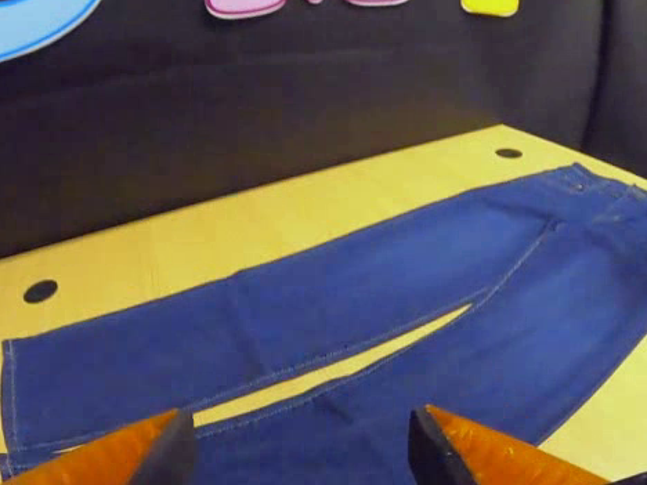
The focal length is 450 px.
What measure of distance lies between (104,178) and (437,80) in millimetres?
574

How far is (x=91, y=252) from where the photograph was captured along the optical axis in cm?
56.3

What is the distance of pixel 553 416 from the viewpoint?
0.996ft

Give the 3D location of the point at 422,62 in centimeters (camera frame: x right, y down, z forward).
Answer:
(16.7, -33.5, 66.5)

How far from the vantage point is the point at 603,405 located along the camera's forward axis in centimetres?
30.2

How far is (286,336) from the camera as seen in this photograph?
1.356 ft

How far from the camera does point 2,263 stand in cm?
54.2

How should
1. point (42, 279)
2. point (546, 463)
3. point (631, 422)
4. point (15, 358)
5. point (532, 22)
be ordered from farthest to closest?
point (532, 22), point (42, 279), point (15, 358), point (631, 422), point (546, 463)

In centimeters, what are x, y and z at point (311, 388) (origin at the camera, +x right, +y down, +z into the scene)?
(-0.9, 14.2, 35.7)

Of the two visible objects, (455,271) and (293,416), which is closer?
(293,416)

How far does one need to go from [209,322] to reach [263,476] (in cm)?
19.7

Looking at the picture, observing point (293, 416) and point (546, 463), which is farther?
point (293, 416)

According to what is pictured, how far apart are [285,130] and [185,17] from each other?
0.818 feet

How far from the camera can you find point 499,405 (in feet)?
1.063

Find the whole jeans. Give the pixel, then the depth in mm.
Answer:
(306, 359), 386 mm

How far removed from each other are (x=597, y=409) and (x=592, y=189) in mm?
464

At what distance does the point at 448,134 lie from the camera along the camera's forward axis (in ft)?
2.702

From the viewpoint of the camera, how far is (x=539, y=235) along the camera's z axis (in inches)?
20.44
